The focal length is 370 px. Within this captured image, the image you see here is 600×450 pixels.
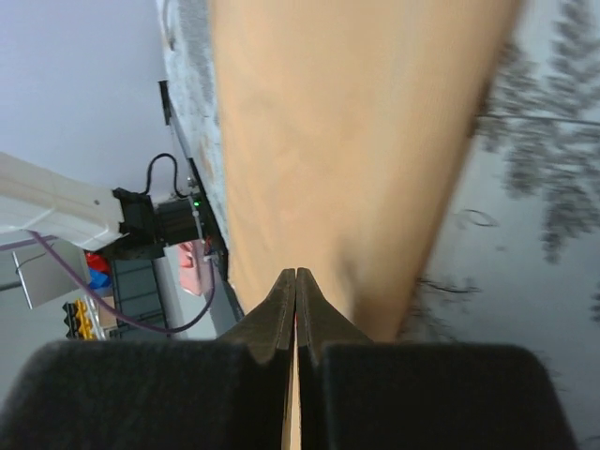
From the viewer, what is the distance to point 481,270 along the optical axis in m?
0.09

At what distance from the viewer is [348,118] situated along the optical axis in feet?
0.42

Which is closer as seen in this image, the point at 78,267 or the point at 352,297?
the point at 352,297

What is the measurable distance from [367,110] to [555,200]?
2.52 inches

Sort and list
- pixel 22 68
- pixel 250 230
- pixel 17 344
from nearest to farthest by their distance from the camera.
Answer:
pixel 250 230, pixel 22 68, pixel 17 344

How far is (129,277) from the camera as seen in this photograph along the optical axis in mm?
2630

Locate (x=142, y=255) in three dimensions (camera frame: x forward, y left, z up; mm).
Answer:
(479, 205, -34)

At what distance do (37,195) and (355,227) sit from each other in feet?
1.11

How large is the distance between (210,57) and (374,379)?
0.32 m

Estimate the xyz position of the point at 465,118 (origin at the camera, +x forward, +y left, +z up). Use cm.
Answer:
(8.4, -3.8, 2.5)

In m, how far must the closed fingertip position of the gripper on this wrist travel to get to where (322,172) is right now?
0.04

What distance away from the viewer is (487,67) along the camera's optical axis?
7.6cm

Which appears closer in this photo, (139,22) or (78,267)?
(139,22)

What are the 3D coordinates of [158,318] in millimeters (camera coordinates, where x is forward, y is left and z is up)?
(2455, 947, -596)

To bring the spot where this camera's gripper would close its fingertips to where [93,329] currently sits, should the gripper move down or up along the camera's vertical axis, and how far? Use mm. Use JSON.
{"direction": "down", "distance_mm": 647}

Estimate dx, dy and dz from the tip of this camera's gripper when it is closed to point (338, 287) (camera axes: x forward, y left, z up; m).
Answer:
(0.018, -0.019, -0.007)

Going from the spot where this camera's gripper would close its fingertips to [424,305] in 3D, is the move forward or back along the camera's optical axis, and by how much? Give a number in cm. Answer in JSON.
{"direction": "back", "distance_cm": 3.5}

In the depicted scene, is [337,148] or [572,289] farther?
[337,148]

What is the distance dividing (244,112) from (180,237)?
0.30 m

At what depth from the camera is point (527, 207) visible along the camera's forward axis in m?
0.07

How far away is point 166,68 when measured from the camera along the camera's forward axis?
23.73 inches

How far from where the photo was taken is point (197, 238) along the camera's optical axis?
1.702ft

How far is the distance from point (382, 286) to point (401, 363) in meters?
0.10

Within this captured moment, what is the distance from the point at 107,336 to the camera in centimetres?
236.4

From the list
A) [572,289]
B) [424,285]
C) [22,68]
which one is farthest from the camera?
[22,68]

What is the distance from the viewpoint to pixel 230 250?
1.358ft

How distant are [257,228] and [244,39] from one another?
0.419 feet
